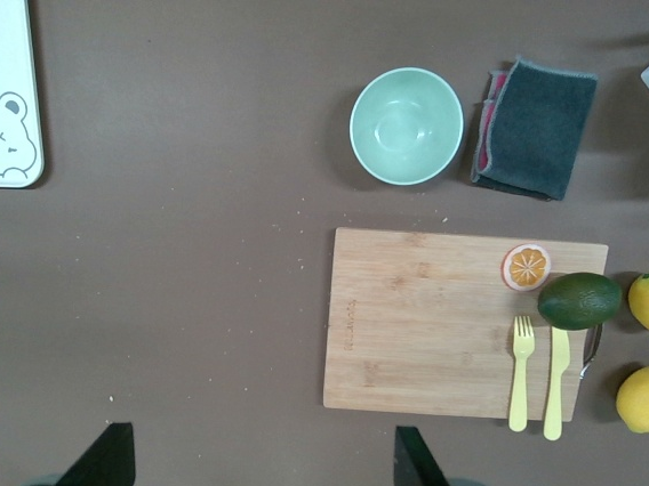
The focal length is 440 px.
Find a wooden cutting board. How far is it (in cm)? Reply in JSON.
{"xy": [421, 324], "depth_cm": 55.5}
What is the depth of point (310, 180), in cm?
53.7
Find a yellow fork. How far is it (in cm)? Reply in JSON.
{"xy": [525, 345], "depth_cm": 54.6}
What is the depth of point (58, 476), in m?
0.64
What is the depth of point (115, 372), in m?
0.60
